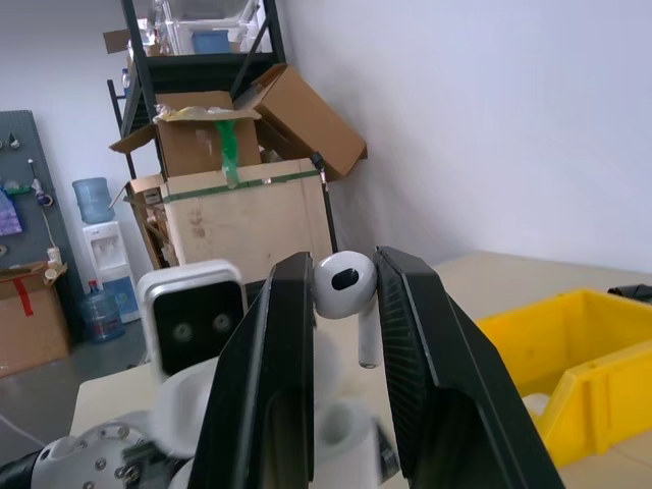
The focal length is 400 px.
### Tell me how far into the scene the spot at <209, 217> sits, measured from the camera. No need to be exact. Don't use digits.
One hundred four centimetres

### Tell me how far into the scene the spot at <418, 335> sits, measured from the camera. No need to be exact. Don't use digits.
Seven centimetres

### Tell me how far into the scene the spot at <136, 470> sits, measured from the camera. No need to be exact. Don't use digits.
Twenty-two centimetres

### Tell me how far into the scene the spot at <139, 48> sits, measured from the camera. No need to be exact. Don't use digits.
One hundred twenty-three centimetres

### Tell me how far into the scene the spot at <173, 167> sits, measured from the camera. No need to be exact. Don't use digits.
One hundred two centimetres

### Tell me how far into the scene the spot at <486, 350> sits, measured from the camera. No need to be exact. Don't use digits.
Six centimetres

